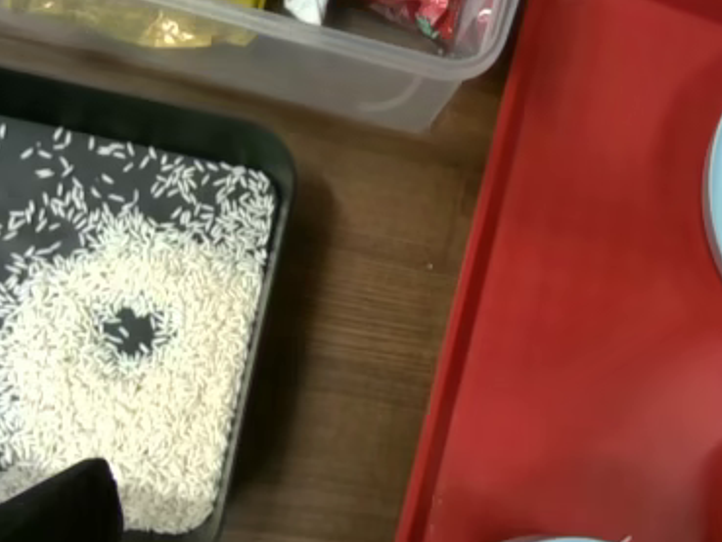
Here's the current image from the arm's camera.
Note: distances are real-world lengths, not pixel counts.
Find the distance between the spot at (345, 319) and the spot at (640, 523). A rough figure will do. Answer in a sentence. The real-world distance between the spot at (345, 319) and the spot at (640, 523) is approximately 7 inches.
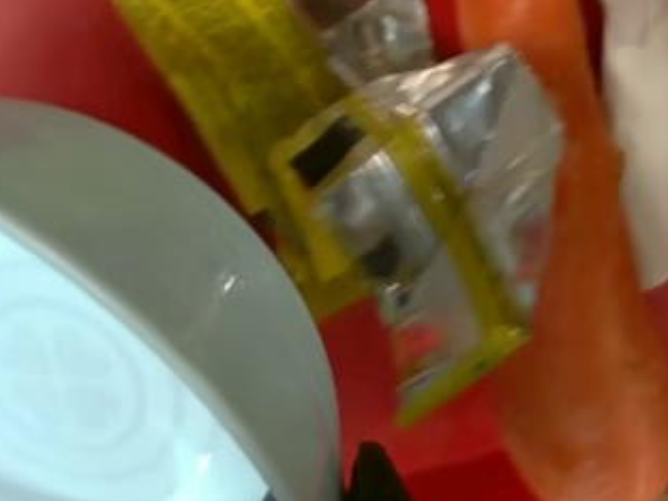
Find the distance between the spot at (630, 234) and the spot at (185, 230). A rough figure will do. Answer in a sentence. The real-world distance between the spot at (630, 234) and the spot at (185, 230) is approximately 4 inches.
